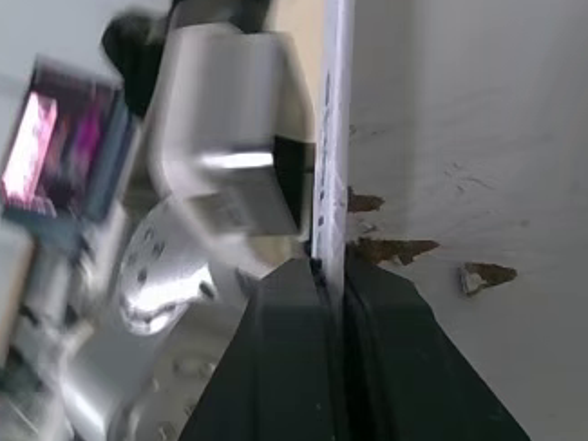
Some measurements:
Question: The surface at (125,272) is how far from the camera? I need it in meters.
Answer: Roughly 0.236m.

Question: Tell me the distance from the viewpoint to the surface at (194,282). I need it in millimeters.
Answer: 204mm from the camera.

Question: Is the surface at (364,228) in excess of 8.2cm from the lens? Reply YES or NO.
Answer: YES.

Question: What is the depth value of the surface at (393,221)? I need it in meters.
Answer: Close to 0.106m.

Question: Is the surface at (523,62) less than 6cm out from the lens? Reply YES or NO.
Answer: NO.

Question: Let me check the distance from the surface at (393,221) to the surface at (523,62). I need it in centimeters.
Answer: Close to 3.5cm.

